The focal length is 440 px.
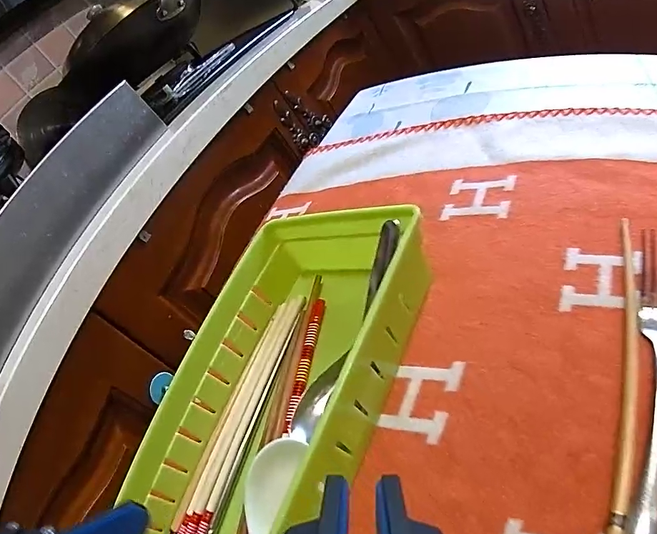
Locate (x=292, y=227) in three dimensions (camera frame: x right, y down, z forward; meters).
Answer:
(-0.024, -0.026, 0.289)

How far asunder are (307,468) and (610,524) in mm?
123

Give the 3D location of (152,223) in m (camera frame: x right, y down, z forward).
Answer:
(-0.185, -0.053, 0.440)

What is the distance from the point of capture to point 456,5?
2.467 ft

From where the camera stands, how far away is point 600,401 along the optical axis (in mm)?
156

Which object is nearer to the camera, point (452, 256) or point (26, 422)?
point (452, 256)

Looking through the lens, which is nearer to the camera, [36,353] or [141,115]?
[36,353]

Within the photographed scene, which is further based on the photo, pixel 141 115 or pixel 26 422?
pixel 141 115

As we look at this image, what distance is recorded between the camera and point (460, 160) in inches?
12.60

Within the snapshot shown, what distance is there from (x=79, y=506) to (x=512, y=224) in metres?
0.449

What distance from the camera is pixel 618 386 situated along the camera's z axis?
156mm

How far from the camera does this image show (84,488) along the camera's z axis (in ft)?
1.128

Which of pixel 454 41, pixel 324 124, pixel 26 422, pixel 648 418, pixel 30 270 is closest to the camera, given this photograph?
pixel 648 418

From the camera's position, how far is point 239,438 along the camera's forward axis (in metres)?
0.234

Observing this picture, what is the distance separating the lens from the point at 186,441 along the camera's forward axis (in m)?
0.235

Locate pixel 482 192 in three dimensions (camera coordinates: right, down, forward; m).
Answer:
(0.102, -0.054, 0.283)

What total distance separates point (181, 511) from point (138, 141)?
412 millimetres

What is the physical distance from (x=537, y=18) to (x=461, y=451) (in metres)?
0.861

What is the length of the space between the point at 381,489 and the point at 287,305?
0.641 feet

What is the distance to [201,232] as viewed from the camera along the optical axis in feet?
1.645

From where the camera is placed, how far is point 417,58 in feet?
2.902

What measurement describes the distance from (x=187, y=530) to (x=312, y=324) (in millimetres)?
145

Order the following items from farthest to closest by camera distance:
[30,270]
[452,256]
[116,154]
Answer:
[116,154] > [30,270] > [452,256]
